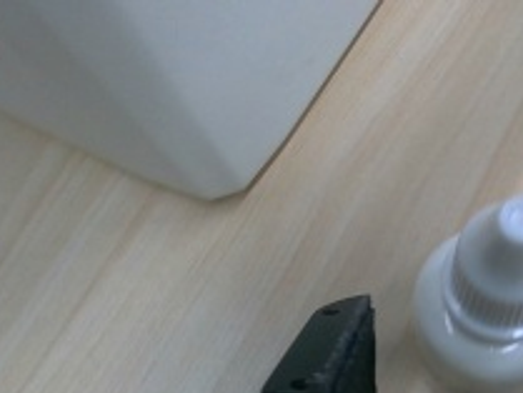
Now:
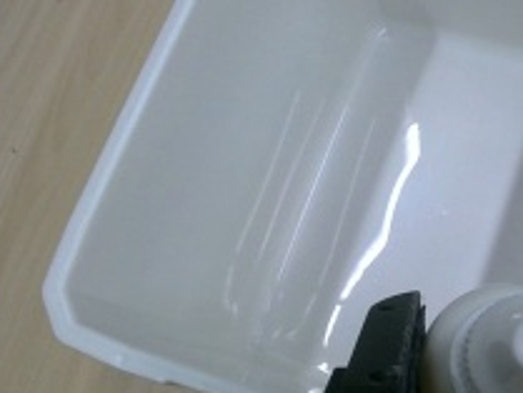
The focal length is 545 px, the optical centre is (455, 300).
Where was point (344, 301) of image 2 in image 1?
out of view
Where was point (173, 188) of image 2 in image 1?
out of view
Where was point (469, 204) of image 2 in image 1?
out of view
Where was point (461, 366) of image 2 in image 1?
moved
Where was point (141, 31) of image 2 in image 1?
out of view
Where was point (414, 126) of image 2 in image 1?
out of view
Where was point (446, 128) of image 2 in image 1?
out of view
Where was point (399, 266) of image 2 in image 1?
out of view
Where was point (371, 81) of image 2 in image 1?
out of view
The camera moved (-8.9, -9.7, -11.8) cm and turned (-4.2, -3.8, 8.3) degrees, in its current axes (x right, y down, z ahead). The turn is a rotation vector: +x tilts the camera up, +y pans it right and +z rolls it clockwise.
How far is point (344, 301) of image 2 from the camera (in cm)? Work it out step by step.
Same point in image 1: out of view, so can't triangulate
Depth by eye ≈ 29.9 cm
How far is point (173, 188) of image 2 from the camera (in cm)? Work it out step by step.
Same point in image 1: out of view, so can't triangulate
Depth by eye ≈ 21.5 cm
